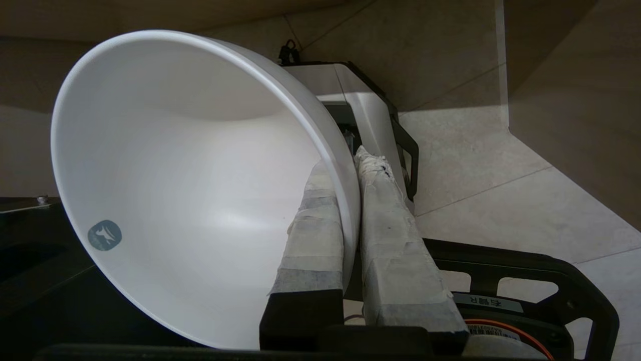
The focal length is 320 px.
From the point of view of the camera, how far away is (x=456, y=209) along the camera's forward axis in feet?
3.512

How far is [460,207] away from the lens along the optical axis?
3.489 feet

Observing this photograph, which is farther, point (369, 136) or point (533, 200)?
point (533, 200)

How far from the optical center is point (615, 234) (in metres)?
0.964

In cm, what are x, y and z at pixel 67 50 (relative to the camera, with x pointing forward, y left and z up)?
(100.3, 80.4, 41.2)

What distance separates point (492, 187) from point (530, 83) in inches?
16.38

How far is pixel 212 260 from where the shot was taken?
0.543ft

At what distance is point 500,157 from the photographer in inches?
38.47

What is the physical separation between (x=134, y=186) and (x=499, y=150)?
103.3cm

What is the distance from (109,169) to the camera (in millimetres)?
149

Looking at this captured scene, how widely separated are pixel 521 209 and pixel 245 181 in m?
1.080

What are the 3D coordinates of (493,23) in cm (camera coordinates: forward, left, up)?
(86.4, -46.2, 42.9)

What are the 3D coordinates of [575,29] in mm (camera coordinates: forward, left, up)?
(455, -361, 218)

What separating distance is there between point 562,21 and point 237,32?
89.7 centimetres

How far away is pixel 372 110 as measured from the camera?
791 millimetres

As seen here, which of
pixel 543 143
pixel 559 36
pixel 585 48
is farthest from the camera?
pixel 543 143

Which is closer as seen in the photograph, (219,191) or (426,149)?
(219,191)

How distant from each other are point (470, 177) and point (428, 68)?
1.195 ft

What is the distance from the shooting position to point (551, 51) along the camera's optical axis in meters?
0.550

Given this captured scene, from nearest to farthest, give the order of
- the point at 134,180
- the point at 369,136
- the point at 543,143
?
the point at 134,180 → the point at 543,143 → the point at 369,136

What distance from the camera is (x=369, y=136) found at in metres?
0.810

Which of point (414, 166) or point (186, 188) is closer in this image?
point (186, 188)

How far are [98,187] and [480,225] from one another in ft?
3.676
